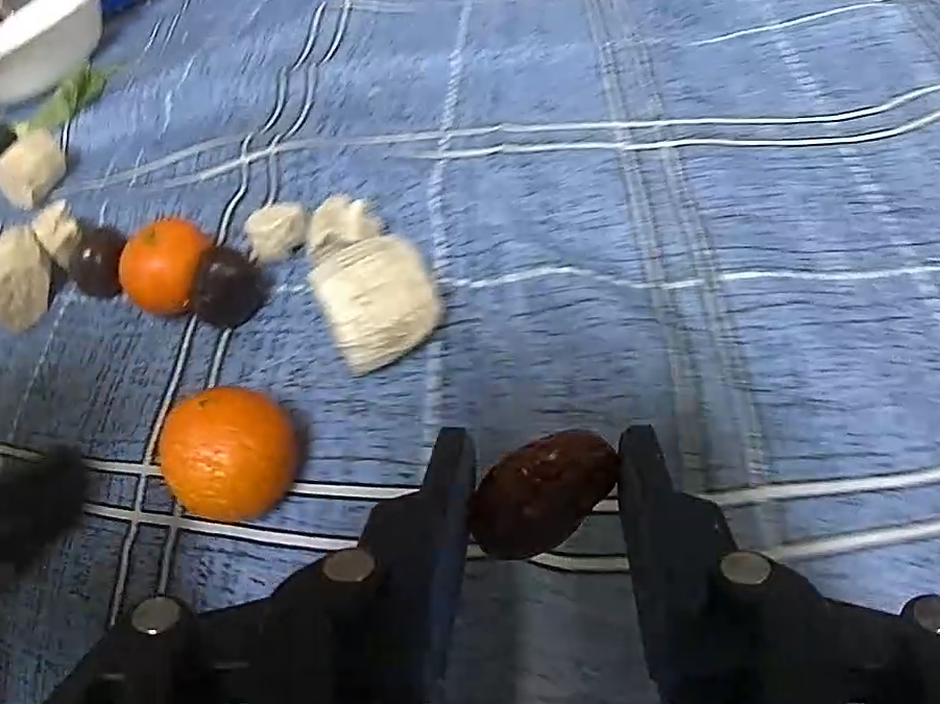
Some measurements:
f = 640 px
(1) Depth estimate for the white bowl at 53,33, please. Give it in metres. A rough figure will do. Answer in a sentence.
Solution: In camera coordinates, the white bowl at 53,33 has a depth of 0.33 metres.
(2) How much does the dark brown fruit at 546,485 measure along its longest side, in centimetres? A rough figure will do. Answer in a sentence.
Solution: Based on the photo, the length of the dark brown fruit at 546,485 is estimated at 3 centimetres.
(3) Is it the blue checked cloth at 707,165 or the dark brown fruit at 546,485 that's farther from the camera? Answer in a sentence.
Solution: Comparing the blue checked cloth at 707,165 with the dark brown fruit at 546,485, the object at greater depth is the blue checked cloth.
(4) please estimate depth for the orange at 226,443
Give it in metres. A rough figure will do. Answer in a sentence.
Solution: The orange at 226,443 has a depth from the camera of 0.13 metres.
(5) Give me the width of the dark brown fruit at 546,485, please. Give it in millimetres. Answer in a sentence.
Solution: To grasp the dark brown fruit at 546,485, the gripper must open about 20 millimetres.
